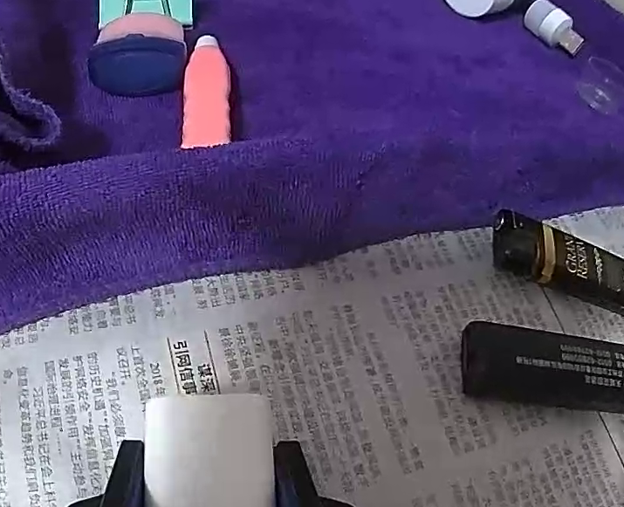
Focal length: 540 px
What's the camera's distance to the blue-pink round case at pixel 134,58? Use mm.

177mm.

Could you work out the distance between the blue-pink round case at pixel 134,58 and the pink tube at pixel 207,93? Use mm.

32mm.

Which is nearer to the camera, would you say: the newspaper at pixel 42,414 or the pink tube at pixel 207,93?

The newspaper.

Is the spot at pixel 72,463 nearer to the camera than the small white bottle at pixel 552,26, or the other way round?

The spot at pixel 72,463.

What's the camera depth reading for the white plug adapter at pixel 209,458? Use mm.

96mm.

How far does the spot at pixel 15,124 lie from the point of view of this shot? Use mm.

134mm.

